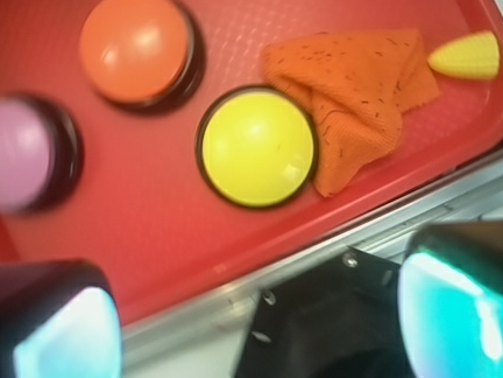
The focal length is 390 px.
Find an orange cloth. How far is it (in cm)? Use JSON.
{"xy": [355, 81], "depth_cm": 23.6}
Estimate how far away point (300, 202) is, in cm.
27.1
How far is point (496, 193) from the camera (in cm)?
25.8
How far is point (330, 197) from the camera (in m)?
0.27
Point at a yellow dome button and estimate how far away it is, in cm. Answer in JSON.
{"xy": [256, 148], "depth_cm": 23.9}
